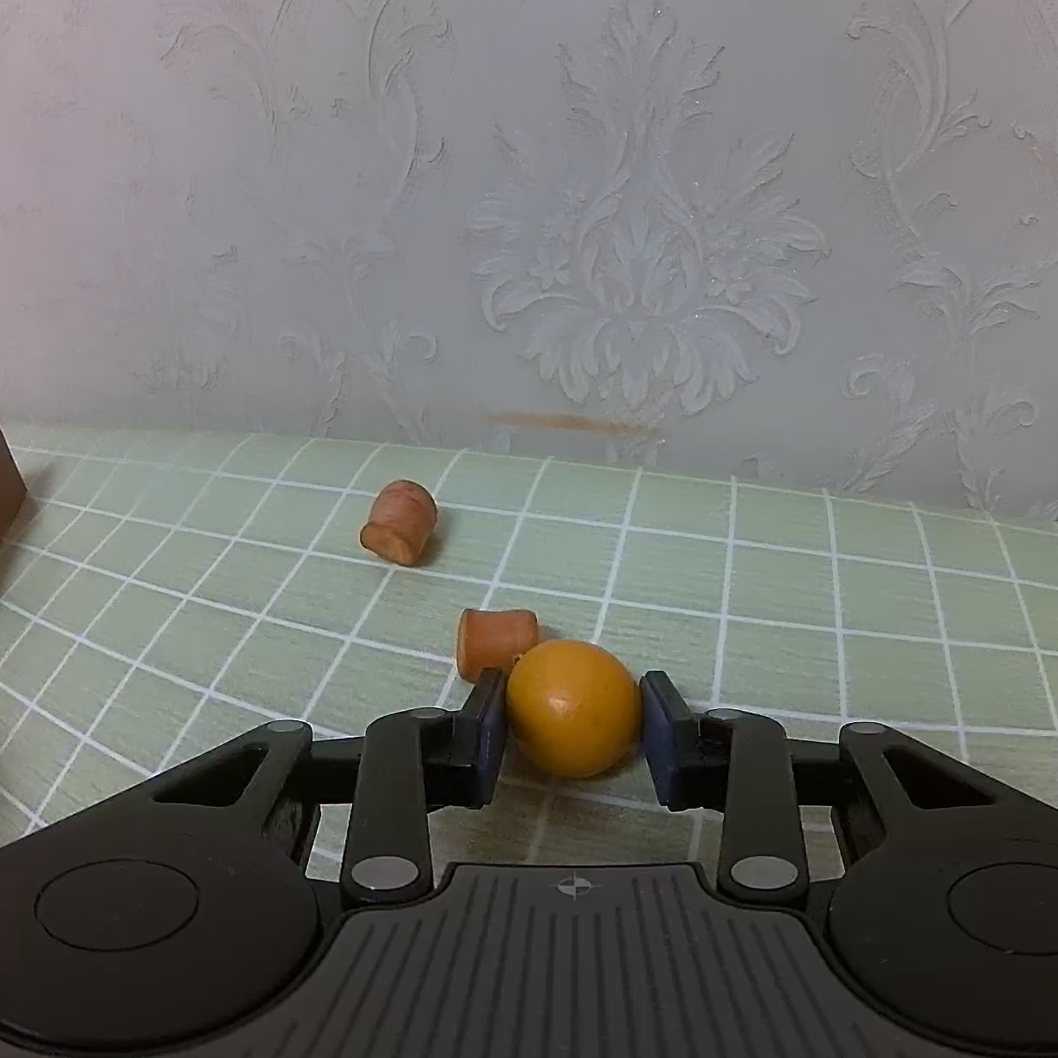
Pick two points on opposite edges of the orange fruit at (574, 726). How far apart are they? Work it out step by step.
Actual size ~ 3.0 cm
Edge pixels: (574, 641), (574, 777)
Size in the image = 777 - 641 = 136 px
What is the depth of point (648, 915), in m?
0.052
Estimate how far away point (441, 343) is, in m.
0.275
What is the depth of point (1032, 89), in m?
0.146
